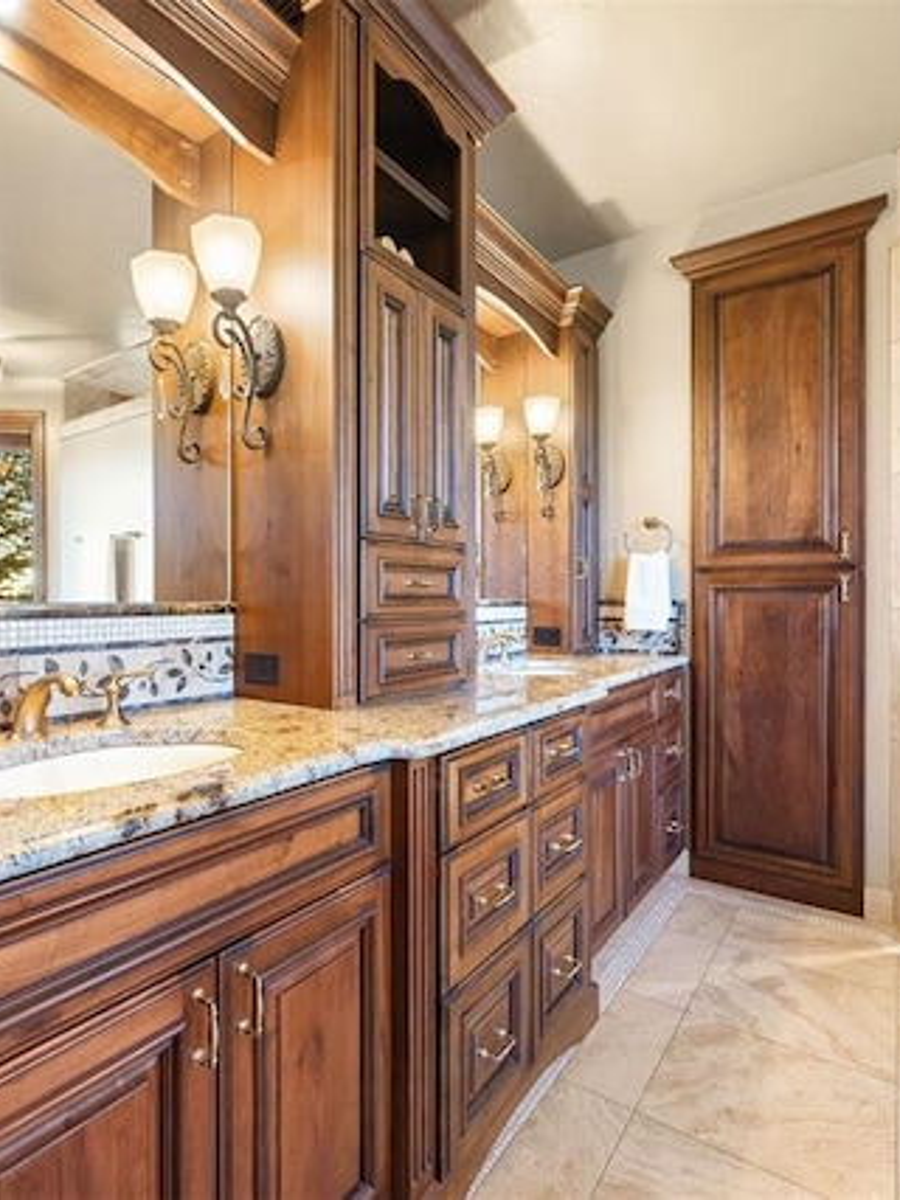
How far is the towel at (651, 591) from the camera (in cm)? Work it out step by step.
Edge pixels: (651, 551), (651, 633)
Actual size ~ 32.6 cm
Size in the image = 633 - 551 = 82 px
Focal length ~ 730 px
Depth = focal length * actual size / size in the image = 730 * 32.6 / 82 = 290.2 cm
